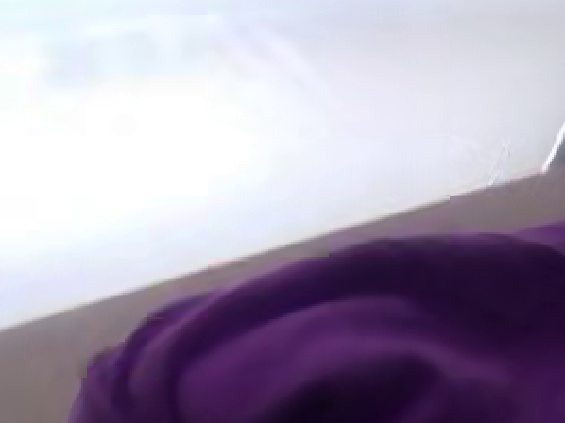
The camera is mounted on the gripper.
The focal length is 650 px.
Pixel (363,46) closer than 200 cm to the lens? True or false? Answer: true
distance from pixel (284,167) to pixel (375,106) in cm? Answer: I get 16.0 cm.
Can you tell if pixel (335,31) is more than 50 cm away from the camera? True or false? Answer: true
